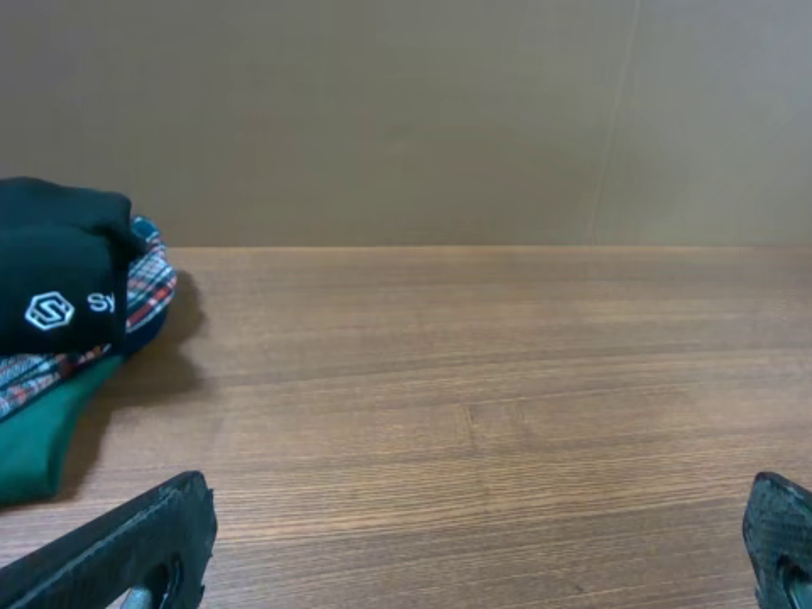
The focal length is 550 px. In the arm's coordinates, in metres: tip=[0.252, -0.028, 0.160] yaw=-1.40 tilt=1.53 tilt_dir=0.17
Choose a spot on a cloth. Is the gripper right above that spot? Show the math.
Cloth: at (41, 246)
Going straight down, the gripper lands: below the picture
Gap right in the picture: about -0.271 m
Gap up in the picture: about 0.245 m
Picture right, in the arm's axes = (cos(yaw), sin(yaw)) = (cos(-1.40), sin(-1.40)) = (0.170, -0.985)
Picture up, in the arm's axes = (-sin(yaw), cos(yaw)) = (0.985, 0.170)
Move = gap right * picture right + gap up * picture up = -0.271 * (0.170, -0.985) + 0.245 * (0.985, 0.170) = (0.195, 0.309) m
New position = tip + move = (0.252, -0.028) + (0.195, 0.309) = (0.447, 0.281) m
Length of the move = sqrt(0.195^2 + 0.309^2) = 0.365 m
Lined up (within 0.02 m)? 0.365 >= 0.02, so no
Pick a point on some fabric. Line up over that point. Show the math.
Fabric: at (4, 467)
Going straight down, the gripper lands: below the picture
Gap right in the picture: about -0.234 m
Gap up in the picture: about 0.135 m
Picture right, in the arm's axes = (cos(yaw), sin(yaw)) = (cos(-1.40), sin(-1.40)) = (0.170, -0.985)
Picture up, in the arm's axes = (-sin(yaw), cos(yaw)) = (0.985, 0.170)
Move = gap right * picture right + gap up * picture up = -0.234 * (0.170, -0.985) + 0.135 * (0.985, 0.170) = (0.093, 0.253) m
New position = tip + move = (0.252, -0.028) + (0.093, 0.253) = (0.345, 0.225) m
Length of the move = sqrt(0.093^2 + 0.253^2) = 0.270 m
Already lined up (within 0.02 m)? 0.270 >= 0.02, so no
